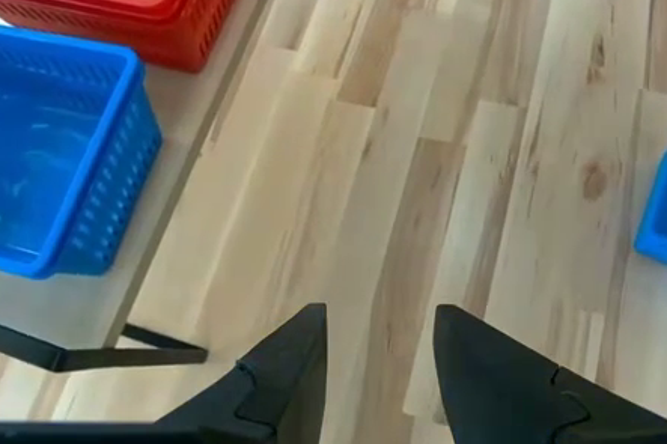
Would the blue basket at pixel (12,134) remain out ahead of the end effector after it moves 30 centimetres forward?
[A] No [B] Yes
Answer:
A
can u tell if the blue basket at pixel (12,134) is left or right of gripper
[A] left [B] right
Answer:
A
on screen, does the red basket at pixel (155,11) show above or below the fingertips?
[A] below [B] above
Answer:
B
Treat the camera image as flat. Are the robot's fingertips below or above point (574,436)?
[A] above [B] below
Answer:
A
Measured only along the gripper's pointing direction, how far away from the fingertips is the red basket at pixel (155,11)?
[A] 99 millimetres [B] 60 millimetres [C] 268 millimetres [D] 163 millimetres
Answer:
D
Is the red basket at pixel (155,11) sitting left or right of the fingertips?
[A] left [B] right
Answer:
A
